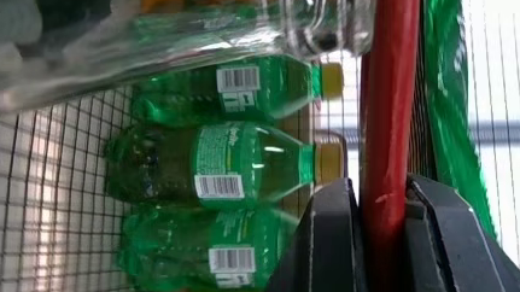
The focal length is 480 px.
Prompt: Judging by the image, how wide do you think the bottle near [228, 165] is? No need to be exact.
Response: 6 centimetres, roughly.

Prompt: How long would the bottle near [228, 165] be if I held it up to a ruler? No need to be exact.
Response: Roughly 16 centimetres at its longest.

